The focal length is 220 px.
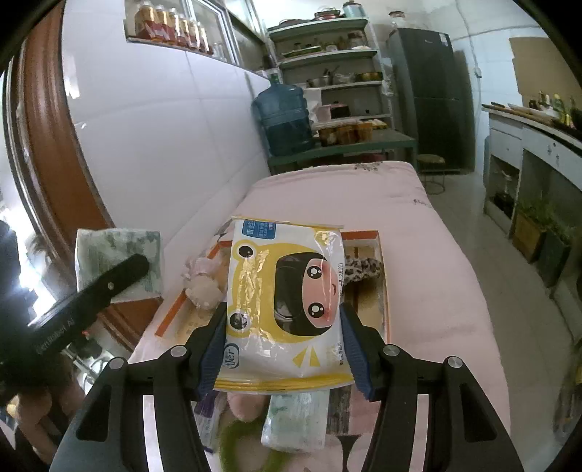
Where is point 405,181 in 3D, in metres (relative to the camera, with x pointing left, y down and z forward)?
(-0.324, -0.185, 0.532)

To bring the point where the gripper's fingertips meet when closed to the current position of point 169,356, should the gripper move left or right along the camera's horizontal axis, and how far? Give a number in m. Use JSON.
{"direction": "left", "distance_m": 0.045}

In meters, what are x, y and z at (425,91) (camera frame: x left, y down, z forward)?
(-1.250, -1.417, 1.351)

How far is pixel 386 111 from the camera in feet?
5.939

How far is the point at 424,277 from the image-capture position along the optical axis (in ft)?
0.906

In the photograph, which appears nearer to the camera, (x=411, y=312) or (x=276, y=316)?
(x=276, y=316)

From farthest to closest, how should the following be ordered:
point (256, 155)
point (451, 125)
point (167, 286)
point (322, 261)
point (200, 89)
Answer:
1. point (451, 125)
2. point (256, 155)
3. point (200, 89)
4. point (167, 286)
5. point (322, 261)

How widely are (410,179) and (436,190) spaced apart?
4.504 ft

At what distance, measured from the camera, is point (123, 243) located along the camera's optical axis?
0.140m

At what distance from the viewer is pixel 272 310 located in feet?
0.372

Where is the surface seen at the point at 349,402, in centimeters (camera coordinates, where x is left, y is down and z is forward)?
(-6.2, 15.2, 17.7)

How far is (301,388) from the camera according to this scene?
9.6 cm

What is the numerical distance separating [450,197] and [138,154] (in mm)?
1916

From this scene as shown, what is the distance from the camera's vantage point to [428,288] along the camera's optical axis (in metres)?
0.258

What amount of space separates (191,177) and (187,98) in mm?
251

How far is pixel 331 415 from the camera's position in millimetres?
171

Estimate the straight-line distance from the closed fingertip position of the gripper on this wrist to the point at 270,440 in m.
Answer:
0.121

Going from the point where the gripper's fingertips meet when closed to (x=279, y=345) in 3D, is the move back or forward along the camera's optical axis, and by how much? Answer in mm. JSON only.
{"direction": "back", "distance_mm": 26}

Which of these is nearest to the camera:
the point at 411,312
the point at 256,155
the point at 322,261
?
the point at 322,261

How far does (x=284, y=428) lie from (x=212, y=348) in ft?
0.413

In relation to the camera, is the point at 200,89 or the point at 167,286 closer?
the point at 167,286

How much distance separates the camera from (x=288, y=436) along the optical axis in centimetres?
13.6

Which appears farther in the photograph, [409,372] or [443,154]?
[443,154]

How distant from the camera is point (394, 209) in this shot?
0.436 meters

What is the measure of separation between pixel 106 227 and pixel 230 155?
0.555 metres

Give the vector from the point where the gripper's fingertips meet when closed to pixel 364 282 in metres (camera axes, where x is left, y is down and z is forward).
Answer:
(-0.105, 0.009, 0.162)

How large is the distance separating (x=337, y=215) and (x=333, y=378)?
404mm
